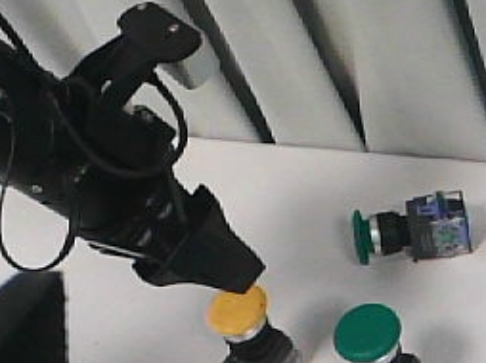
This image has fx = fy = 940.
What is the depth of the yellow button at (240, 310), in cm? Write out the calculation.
Real size ≈ 3.7 cm
Edge pixels: (206, 317), (267, 306)
Apparent size = √((267 - 206)² + (317 - 306)²) = 62 px
Depth = focal length × real size / apparent size = 940 × 3.7 / 62 = 56.1 cm
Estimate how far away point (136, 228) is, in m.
0.457
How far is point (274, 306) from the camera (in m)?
0.655
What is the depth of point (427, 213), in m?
0.626
